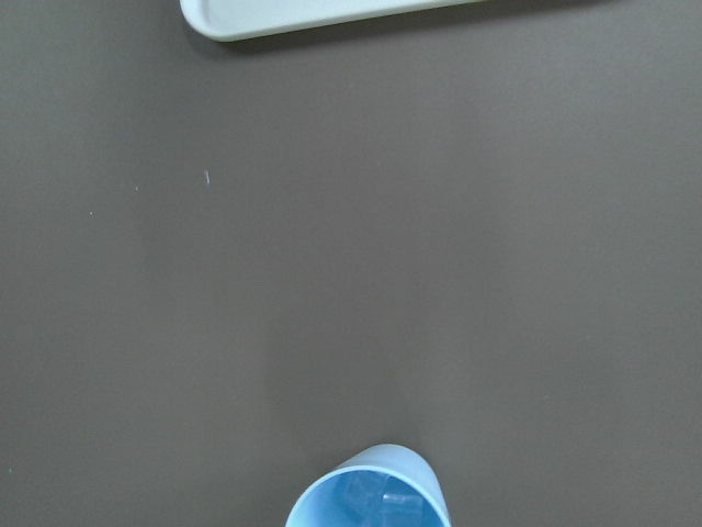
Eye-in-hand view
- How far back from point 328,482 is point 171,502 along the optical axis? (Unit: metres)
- Close to 0.056 m.
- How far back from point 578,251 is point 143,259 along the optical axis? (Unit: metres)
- Close to 0.052 m.
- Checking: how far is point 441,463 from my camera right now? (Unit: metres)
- It's roughly 0.288 m from the lens.
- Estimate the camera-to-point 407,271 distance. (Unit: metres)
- 0.303 m from the camera.
